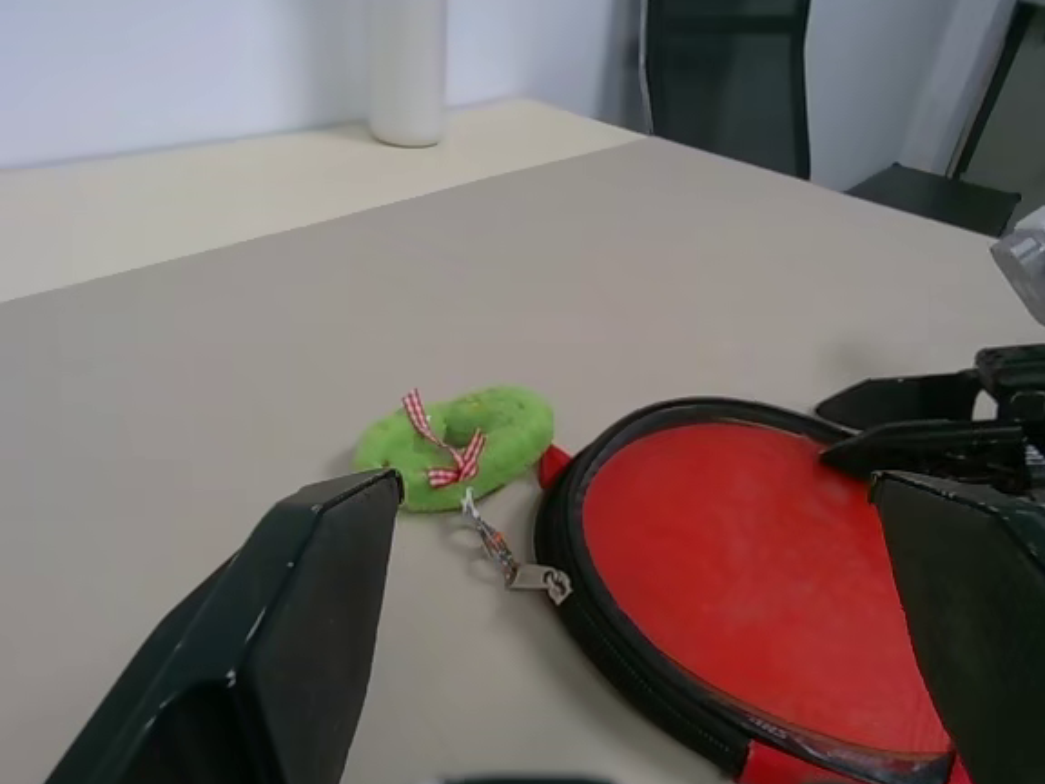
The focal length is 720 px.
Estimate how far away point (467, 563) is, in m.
0.26
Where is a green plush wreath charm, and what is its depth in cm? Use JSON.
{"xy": [514, 416], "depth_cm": 28.7}
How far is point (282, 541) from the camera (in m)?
0.07
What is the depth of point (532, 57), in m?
0.91
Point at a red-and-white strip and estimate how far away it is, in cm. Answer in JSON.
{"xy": [441, 476], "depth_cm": 26.5}
